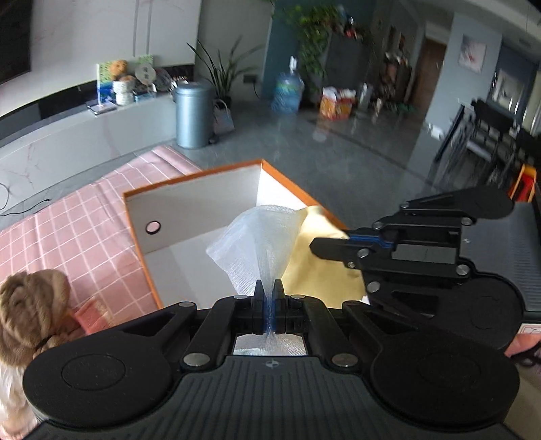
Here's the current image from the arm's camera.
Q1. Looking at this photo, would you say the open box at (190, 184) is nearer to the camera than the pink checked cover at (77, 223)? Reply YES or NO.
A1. YES

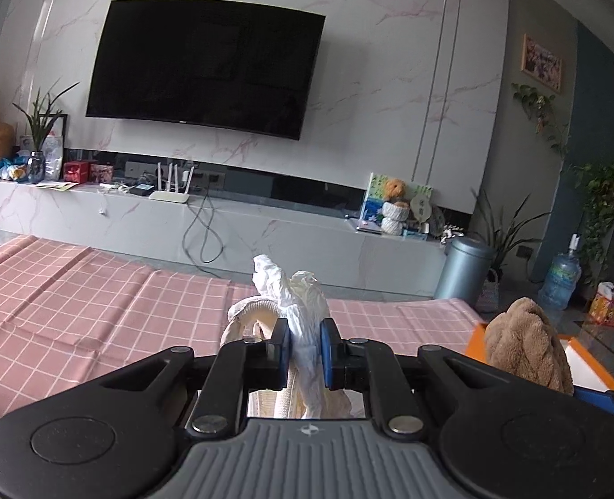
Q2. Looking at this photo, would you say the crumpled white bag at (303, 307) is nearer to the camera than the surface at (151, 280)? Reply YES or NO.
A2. YES

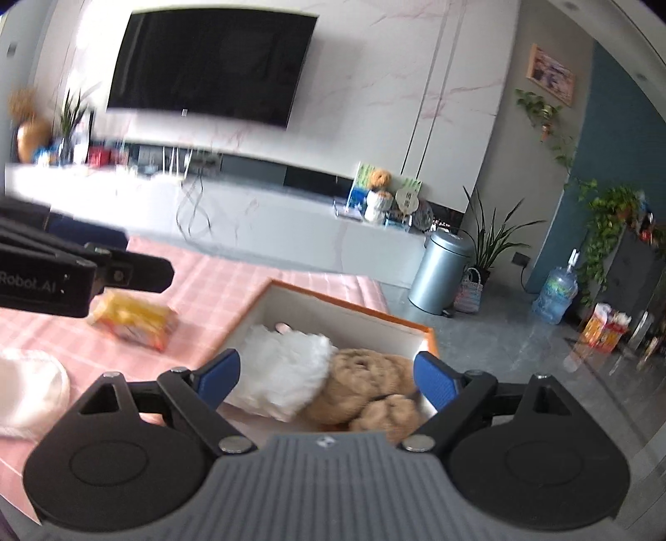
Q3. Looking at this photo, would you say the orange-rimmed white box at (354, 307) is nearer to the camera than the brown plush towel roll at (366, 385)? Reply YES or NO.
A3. NO

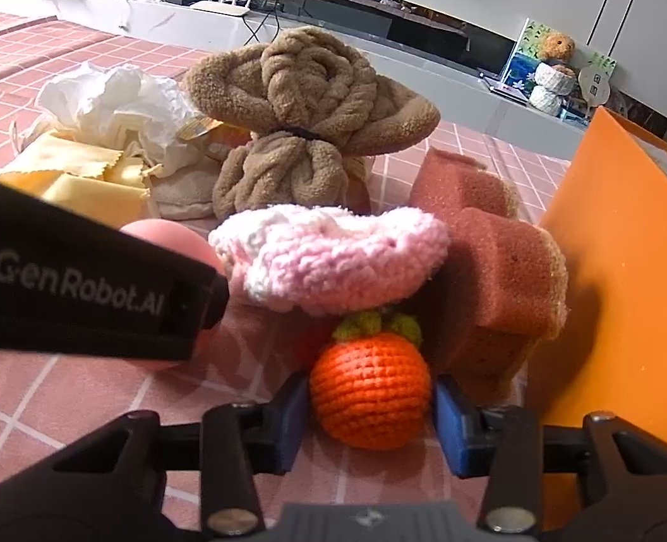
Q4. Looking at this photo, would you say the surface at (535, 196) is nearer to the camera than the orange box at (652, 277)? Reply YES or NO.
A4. NO

